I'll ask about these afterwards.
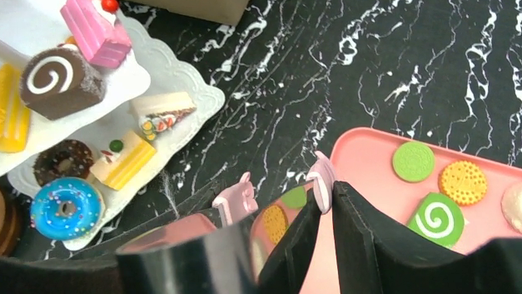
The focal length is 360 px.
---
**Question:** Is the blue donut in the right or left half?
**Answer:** left

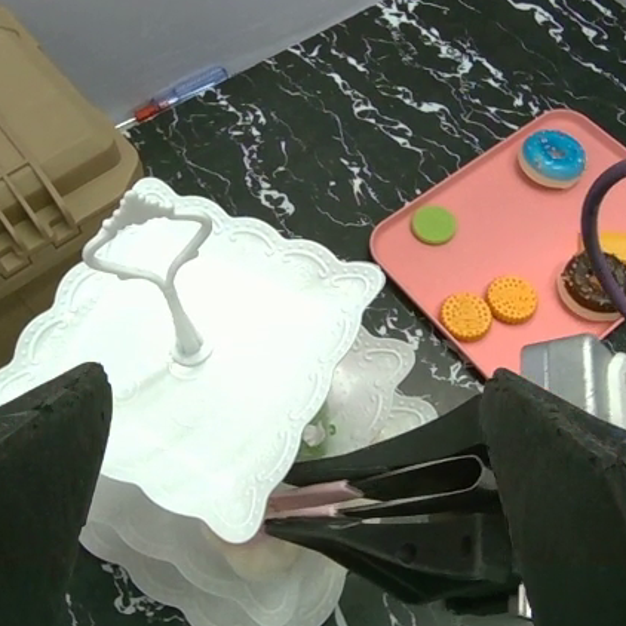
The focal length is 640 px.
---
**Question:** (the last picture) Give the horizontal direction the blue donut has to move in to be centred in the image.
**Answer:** left

